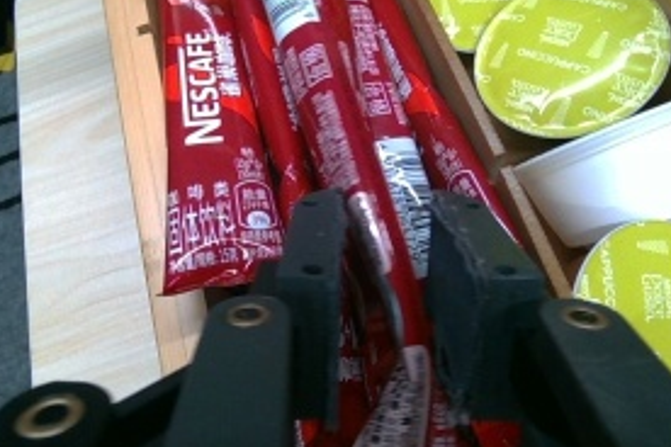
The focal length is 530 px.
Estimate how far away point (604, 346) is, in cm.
6.4
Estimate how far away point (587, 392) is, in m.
0.057
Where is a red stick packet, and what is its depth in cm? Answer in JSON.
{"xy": [222, 212], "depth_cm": 10.7}
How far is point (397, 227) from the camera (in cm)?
9.5
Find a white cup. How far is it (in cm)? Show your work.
Pixel: (621, 178)
Endpoints: (602, 129), (632, 218)
Span in pixels = √((632 − 602)² + (218 − 129)²) = 94 px
Real span ≈ 2.4 cm
Distance from the camera = focal length × real span ÷ span in pixels = 530 × 2.4 ÷ 94 = 13.5 cm
